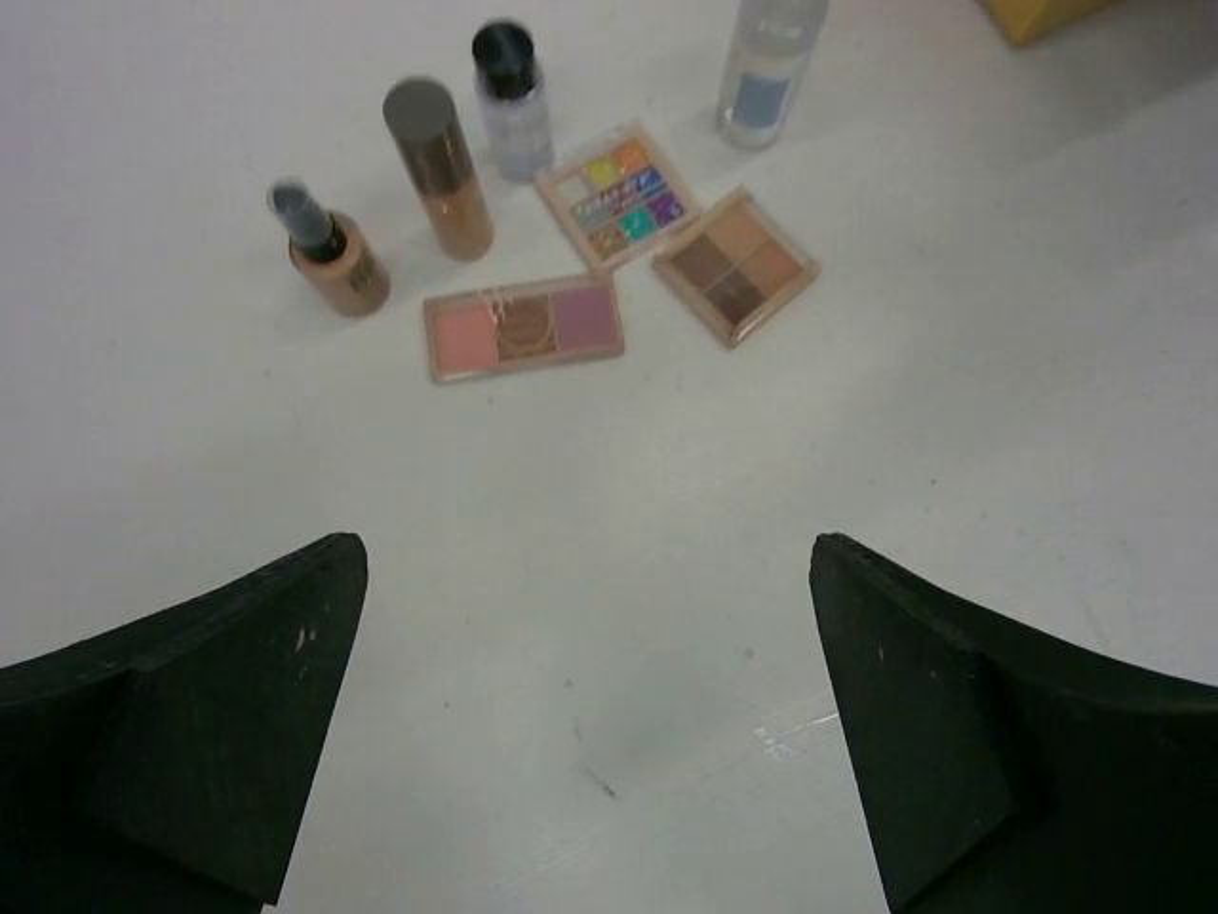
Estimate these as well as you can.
What's the multicoloured palette at <619, 198>'s width in inches?
3

the taller tan bottle, width
[inches]
1

How far are the multicoloured palette at <619, 198> and the taller tan bottle at <421, 113> from each other in inches?
5

